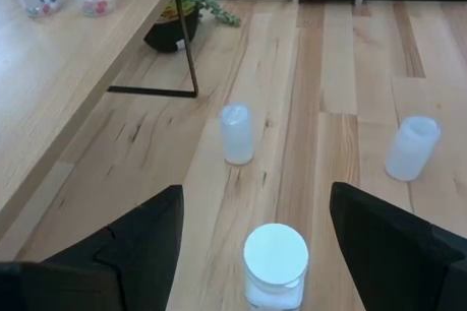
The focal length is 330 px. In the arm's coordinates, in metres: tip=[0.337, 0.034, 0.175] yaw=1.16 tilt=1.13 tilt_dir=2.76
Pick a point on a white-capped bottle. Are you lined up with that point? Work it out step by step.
White-capped bottle: at (276, 264)
Going straight down, the gripper lands: below the picture
Error right in the picture ≈ 0.012 m
Error up in the picture ≈ 0.023 m
Picture right, in the arm's axes = (cos(yaw), sin(yaw)) = (cos(1.16), sin(1.16)) = (0.399, 0.917)
Picture up, in the arm's axes = (-sin(yaw), cos(yaw)) = (-0.917, 0.399)
Move = error right × picture right + error up × picture up = 0.012 × (0.399, 0.917) + 0.023 × (-0.917, 0.399) = (-0.016, 0.020) m
New position = tip + move = (0.337, 0.034) + (-0.016, 0.020) = (0.321, 0.054) m
Distance to move = √((-0.016)² + 0.020²) = 0.026 m
Lined up (within 0.02 m)? 0.026 ≥ 0.02, so no
